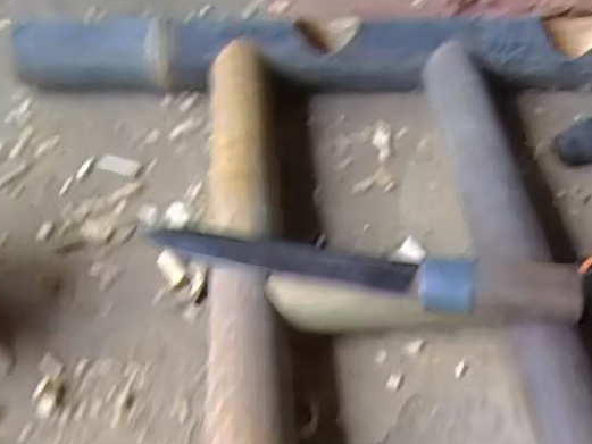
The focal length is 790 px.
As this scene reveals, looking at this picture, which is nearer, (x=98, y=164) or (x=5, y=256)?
(x=5, y=256)

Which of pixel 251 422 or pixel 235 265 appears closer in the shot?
pixel 251 422

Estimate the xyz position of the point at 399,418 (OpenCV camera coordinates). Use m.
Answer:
(0.073, 0.139, 0.553)

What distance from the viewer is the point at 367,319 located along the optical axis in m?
0.564

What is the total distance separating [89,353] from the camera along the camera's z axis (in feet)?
1.928

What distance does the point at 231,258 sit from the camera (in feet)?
1.899

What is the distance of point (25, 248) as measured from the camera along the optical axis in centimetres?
66.8

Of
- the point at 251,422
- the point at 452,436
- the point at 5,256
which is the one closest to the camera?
the point at 251,422

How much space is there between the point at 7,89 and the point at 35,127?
0.096 metres

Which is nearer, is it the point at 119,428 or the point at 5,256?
the point at 119,428

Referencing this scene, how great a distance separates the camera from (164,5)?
3.203ft

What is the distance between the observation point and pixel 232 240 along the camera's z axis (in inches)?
23.36

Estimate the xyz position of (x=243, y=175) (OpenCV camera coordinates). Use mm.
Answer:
(-42, -37, 634)

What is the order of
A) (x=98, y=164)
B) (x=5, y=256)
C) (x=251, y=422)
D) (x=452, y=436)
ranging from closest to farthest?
(x=251, y=422), (x=452, y=436), (x=5, y=256), (x=98, y=164)

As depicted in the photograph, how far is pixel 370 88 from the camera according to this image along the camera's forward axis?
2.582 ft

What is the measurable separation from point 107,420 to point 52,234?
19.3cm

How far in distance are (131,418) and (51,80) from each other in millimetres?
378

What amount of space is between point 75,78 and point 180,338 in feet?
1.031

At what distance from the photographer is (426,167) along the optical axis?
28.39 inches

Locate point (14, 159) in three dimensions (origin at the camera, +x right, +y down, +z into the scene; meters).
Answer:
(-0.259, -0.057, 0.740)

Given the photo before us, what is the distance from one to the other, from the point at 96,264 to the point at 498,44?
0.423 meters

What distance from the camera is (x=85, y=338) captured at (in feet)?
1.958

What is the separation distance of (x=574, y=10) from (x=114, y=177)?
0.541m
